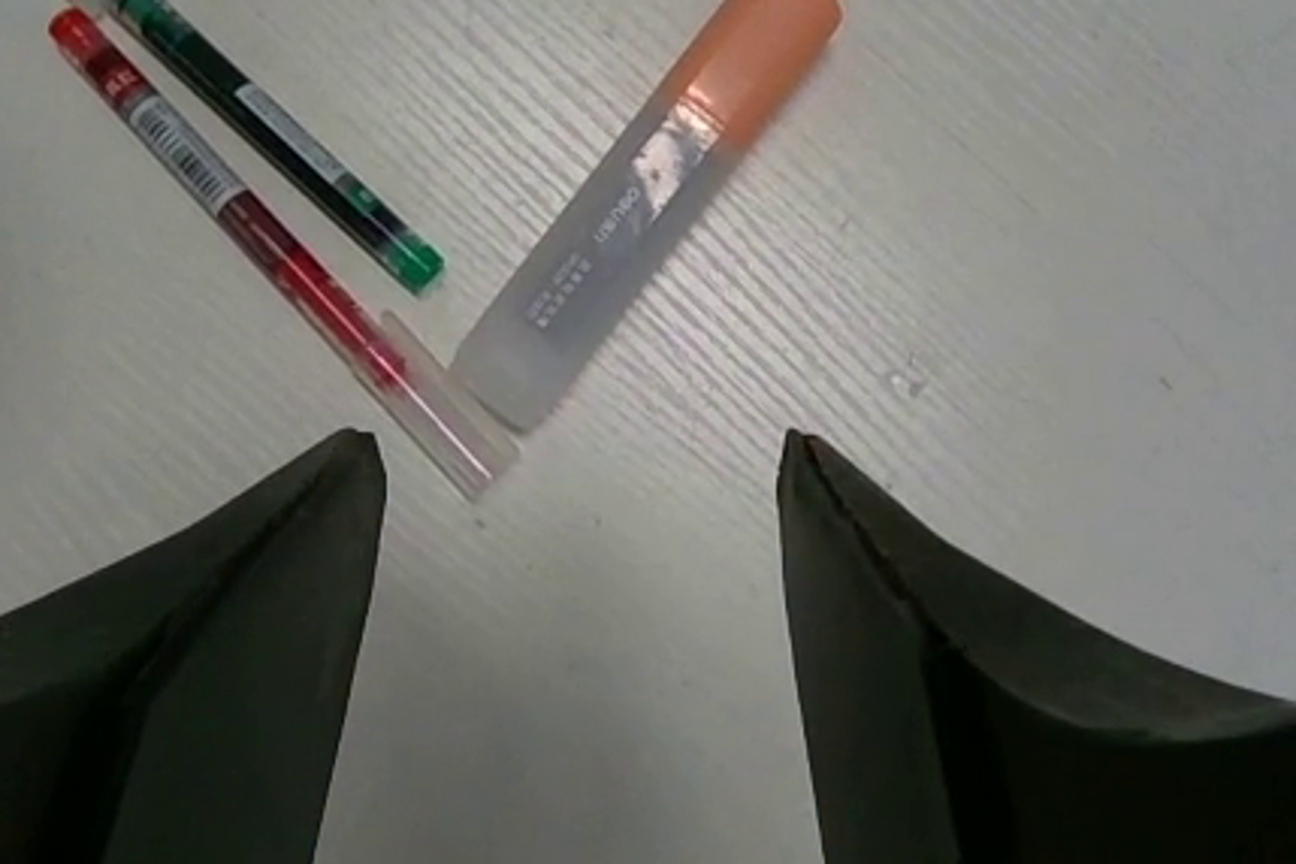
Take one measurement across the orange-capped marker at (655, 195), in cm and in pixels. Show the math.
Actual span ~ 2.4 cm
Opposite edges: (606, 158), (690, 222)
Span in pixels = sqrt((690 - 606)**2 + (222 - 158)**2) = 106 px
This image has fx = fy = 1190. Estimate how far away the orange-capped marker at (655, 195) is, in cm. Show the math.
Distance from the camera = focal length * actual span / span in pixels = 1190 * 2.4 / 106 = 26.9 cm
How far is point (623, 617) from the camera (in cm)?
25.8
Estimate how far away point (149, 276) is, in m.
0.26
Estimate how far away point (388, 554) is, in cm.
25.7
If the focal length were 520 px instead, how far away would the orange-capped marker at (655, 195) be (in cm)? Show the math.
Distance from the camera = focal length * actual span / span in pixels = 520 * 2.4 / 106 = 11.8 cm
